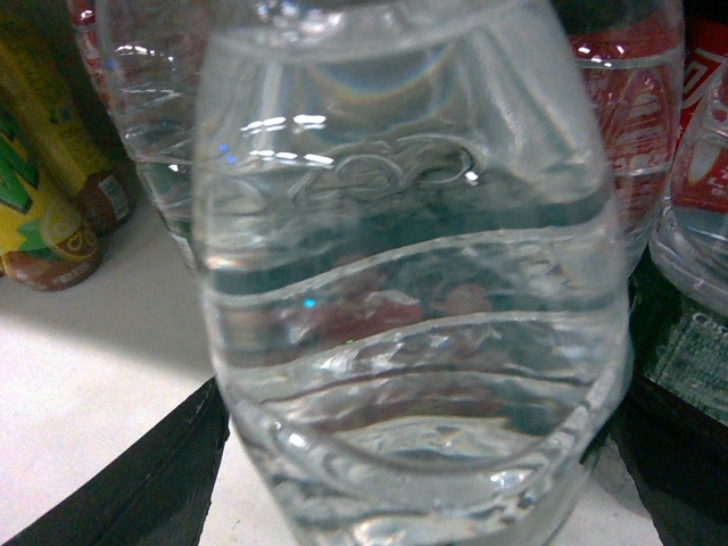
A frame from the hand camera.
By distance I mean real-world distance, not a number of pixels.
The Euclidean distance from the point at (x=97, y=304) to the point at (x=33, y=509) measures 5.8 in.
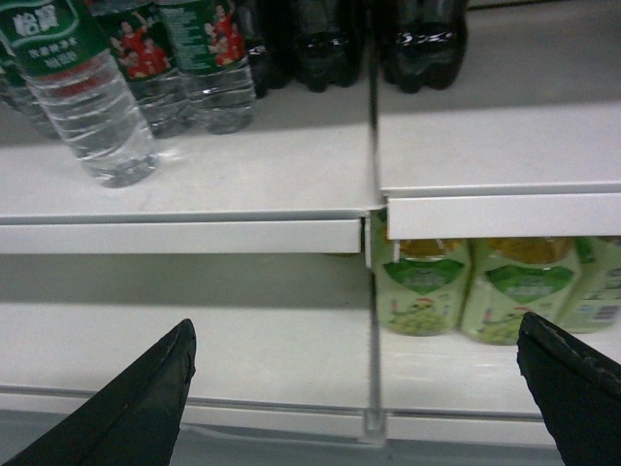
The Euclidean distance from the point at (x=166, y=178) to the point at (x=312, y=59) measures 7.4 in.
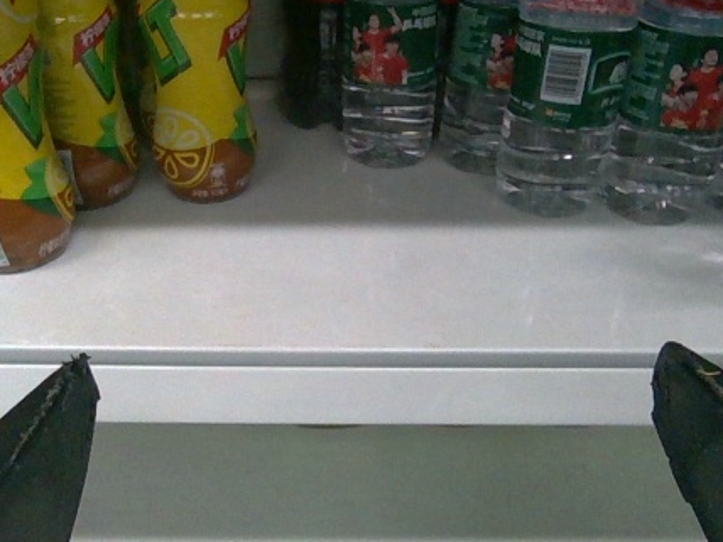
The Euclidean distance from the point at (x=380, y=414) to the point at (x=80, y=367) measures 9.7 in.
